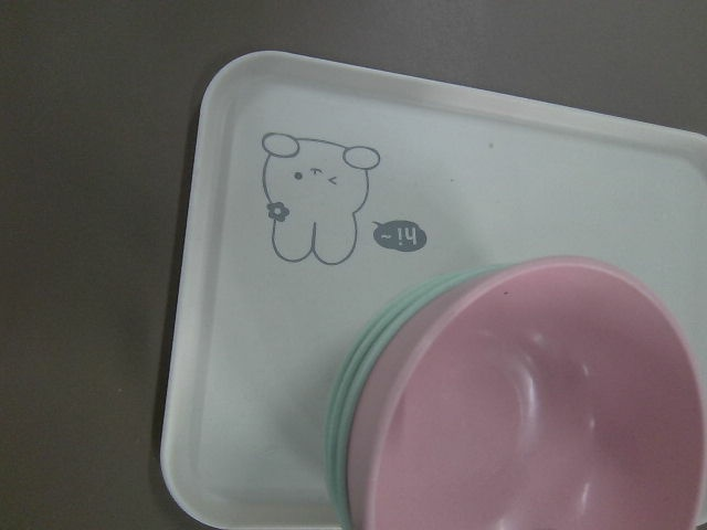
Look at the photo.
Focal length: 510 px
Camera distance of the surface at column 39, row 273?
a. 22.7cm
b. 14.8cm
a

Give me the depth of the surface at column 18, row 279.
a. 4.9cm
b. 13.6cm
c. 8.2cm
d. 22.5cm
d

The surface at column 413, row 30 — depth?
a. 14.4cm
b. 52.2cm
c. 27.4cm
c

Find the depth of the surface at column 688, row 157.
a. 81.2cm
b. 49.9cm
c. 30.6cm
c

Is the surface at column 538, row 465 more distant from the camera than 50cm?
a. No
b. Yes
a

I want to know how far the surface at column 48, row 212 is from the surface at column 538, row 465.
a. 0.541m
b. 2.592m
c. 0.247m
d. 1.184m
c

